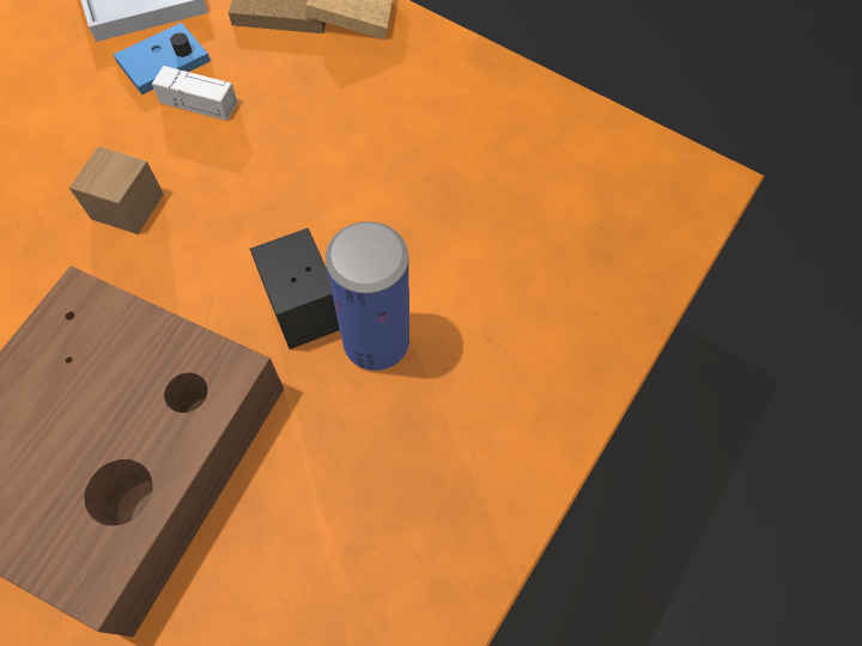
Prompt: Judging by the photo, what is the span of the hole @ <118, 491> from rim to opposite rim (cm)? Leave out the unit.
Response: 4.2

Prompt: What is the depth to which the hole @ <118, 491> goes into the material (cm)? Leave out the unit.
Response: 5.7

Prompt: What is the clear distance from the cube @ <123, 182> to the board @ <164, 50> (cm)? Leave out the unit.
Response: 10.1

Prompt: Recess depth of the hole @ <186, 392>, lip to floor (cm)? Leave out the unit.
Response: 5.1

